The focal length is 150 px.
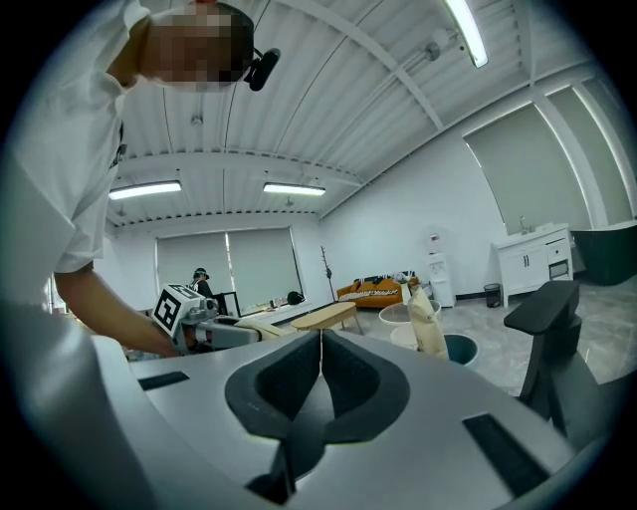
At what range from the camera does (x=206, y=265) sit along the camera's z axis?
307.9cm

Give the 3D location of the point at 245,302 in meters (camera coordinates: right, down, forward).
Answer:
(-1.904, 1.137, 3.438)

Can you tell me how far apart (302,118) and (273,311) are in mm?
3879

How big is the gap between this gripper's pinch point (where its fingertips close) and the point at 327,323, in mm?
1866

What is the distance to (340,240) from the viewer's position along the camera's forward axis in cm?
414.8

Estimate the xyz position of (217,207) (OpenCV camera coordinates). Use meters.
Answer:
(-2.363, -1.108, 2.933)

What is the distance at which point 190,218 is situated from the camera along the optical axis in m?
2.85

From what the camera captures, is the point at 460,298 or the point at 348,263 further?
the point at 348,263

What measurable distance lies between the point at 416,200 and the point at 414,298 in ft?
9.71

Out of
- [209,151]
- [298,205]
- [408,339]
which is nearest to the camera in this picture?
[408,339]

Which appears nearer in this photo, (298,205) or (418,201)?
(418,201)

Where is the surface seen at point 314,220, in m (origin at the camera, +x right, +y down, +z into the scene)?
(-0.251, -1.142, 4.707)

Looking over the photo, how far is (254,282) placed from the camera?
3.65 m

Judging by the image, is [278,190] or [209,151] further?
[278,190]

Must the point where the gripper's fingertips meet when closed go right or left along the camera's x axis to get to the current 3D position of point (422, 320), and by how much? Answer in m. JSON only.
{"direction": "right", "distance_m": 0.128}

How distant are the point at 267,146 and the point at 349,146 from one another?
4.339ft

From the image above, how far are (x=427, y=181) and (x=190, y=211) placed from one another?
15.783 ft

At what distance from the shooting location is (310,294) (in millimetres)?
4179

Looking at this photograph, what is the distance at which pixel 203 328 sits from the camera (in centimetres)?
18.5

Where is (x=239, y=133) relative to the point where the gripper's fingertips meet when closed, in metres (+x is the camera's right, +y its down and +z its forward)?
(-1.030, -1.594, 1.341)

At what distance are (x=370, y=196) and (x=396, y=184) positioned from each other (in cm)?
66.0

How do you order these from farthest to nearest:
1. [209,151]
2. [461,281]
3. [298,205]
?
[298,205] > [461,281] > [209,151]

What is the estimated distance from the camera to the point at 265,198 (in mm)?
3223

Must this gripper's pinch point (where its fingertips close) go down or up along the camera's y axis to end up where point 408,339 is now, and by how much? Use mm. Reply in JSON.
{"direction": "down", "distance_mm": 746}

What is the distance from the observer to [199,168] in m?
1.54

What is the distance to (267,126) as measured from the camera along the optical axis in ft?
4.83

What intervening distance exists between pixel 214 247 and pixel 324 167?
10.241ft
